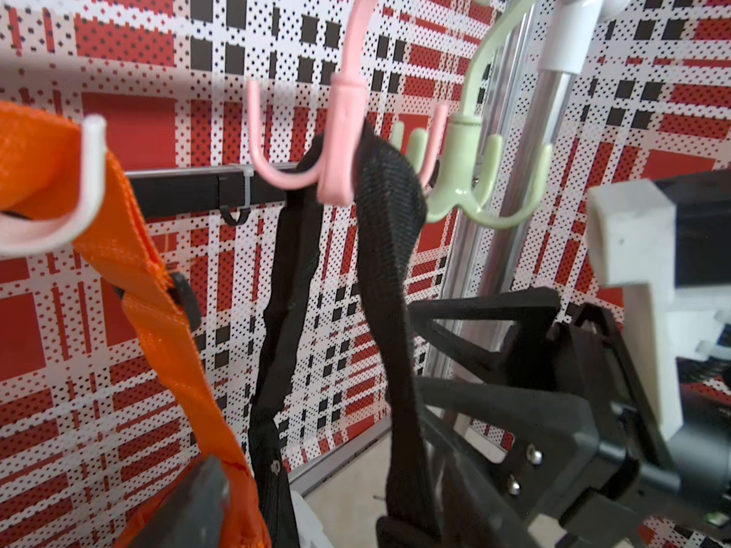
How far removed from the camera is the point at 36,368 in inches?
12.11

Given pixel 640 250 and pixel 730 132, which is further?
pixel 730 132

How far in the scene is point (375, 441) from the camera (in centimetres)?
71.1

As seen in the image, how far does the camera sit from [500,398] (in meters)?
0.170

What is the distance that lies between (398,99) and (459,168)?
0.351 m

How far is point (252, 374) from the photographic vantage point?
0.512 metres

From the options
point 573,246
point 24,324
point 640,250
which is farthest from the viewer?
point 573,246

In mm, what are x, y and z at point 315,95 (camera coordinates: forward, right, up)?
(402, -55, 177)

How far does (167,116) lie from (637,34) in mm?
599

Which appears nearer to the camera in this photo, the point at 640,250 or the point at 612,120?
the point at 640,250

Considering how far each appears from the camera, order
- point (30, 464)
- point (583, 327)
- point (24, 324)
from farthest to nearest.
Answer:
point (30, 464)
point (24, 324)
point (583, 327)

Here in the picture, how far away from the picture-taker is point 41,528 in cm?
37.2

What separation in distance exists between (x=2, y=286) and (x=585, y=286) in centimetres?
72.1

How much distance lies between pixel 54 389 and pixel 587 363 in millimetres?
406

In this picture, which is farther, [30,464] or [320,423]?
[320,423]

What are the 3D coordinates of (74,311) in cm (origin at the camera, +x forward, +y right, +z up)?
(31.2, -24.9, -3.0)

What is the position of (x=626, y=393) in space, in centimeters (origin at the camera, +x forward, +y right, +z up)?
(17.8, 10.9, -4.7)

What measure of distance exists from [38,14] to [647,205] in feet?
1.110

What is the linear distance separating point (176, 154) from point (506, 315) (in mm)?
284

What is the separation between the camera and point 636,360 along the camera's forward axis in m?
0.181

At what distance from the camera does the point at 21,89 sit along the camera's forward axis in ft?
0.750

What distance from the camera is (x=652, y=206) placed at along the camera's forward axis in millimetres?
143

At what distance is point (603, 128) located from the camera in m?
0.588
